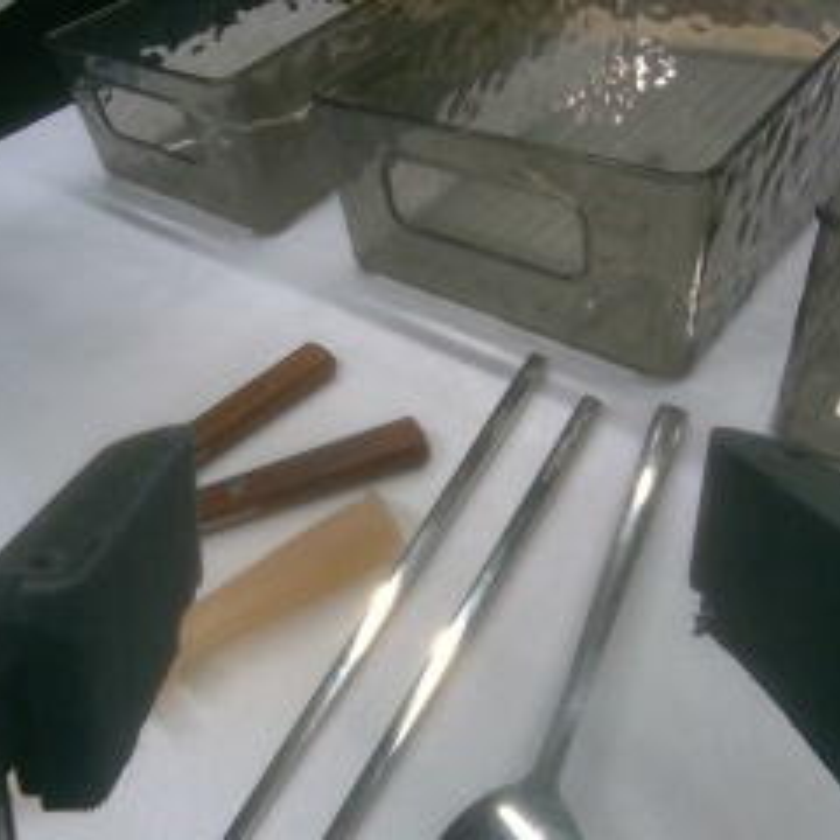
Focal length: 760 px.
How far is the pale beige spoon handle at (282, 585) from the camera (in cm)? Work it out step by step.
True size ≈ 1.6 cm
Endpoints: (267, 557), (294, 606)
Size in the image = √((294 − 267)² + (606 − 557)²) = 56 px
Depth = focal length × true size ÷ size in the image = 760 × 1.6 ÷ 56 = 21.7 cm
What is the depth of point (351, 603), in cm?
21.6
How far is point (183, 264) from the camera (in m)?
0.36
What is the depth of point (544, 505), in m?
0.23
